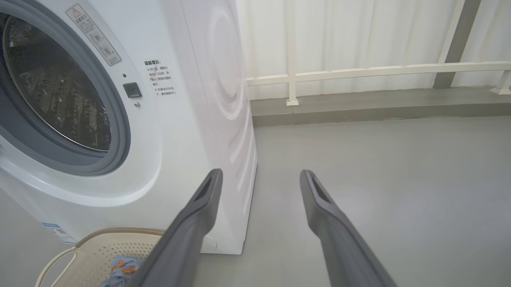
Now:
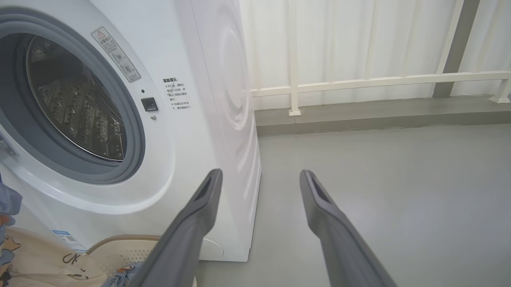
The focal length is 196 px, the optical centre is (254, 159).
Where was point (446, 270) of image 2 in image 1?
[443, 264]
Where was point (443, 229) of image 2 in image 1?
[440, 222]
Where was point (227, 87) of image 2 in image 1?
[218, 73]
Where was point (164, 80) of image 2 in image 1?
[146, 63]
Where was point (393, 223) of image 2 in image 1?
[390, 216]
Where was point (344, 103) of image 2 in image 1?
[343, 93]
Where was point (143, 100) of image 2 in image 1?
[125, 86]
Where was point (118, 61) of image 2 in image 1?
[96, 43]
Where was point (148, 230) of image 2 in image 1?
[138, 223]
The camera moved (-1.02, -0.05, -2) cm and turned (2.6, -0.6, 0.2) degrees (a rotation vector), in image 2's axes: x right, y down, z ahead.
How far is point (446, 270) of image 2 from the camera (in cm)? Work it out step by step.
In image 1: (443, 264)
Lens distortion: too large to triangulate
Estimated depth ~ 45.6 cm
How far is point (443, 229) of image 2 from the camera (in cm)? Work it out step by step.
In image 1: (440, 222)
Lens distortion: too large to triangulate
Estimated depth ~ 54.5 cm
